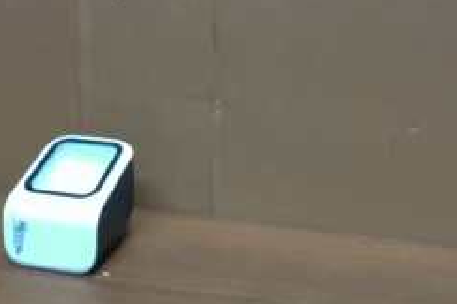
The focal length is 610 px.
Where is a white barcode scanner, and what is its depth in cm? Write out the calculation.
Pixel: (70, 201)
Edges: (6, 204), (132, 204)
Span in the image = 132 - 6 = 126 px
Physical span ~ 11.4 cm
Distance from the camera = focal length * physical span / span in the image = 610 * 11.4 / 126 = 55.2 cm
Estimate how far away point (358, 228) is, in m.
0.62
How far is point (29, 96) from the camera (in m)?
0.66
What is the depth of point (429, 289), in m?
0.53
